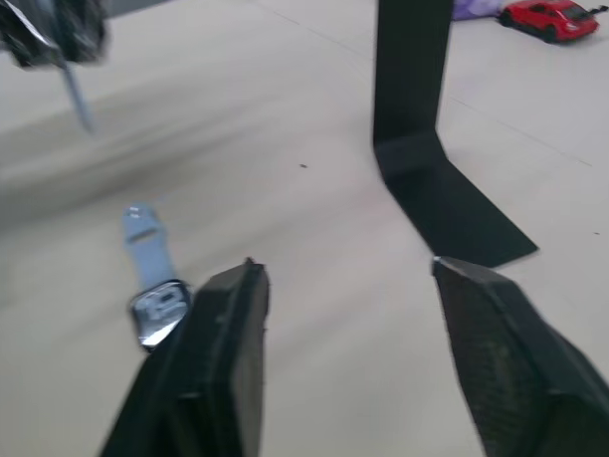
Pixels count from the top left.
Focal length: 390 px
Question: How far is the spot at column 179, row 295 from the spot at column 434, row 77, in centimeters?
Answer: Roughly 20.9 centimeters in a straight line.

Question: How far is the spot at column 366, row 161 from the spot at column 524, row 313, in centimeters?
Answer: Roughly 24.4 centimeters in a straight line.

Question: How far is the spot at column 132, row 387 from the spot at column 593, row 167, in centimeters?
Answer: Roughly 31.1 centimeters in a straight line.

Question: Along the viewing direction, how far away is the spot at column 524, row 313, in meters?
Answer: Maybe 0.067 meters.

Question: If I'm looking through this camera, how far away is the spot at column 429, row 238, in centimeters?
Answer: 23.8 centimeters or so.

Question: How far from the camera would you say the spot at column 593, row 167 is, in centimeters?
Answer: Roughly 26.5 centimeters from the viewpoint.

